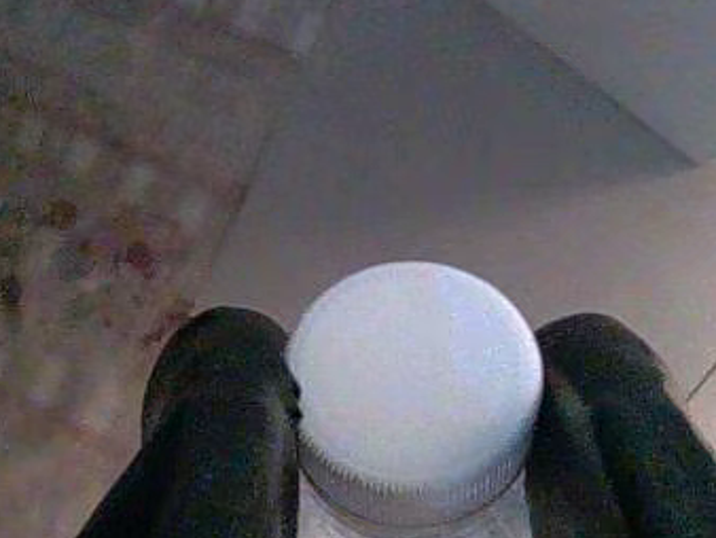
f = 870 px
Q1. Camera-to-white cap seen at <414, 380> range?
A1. 8.9 cm

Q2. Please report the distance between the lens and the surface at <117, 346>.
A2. 67.4 cm

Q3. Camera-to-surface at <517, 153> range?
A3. 65.8 cm

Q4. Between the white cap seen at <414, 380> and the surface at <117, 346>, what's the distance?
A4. 61.9 cm

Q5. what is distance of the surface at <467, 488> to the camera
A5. 8.4 cm

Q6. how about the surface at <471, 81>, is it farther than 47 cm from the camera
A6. yep

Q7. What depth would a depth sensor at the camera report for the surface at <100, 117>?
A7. 69.8 cm

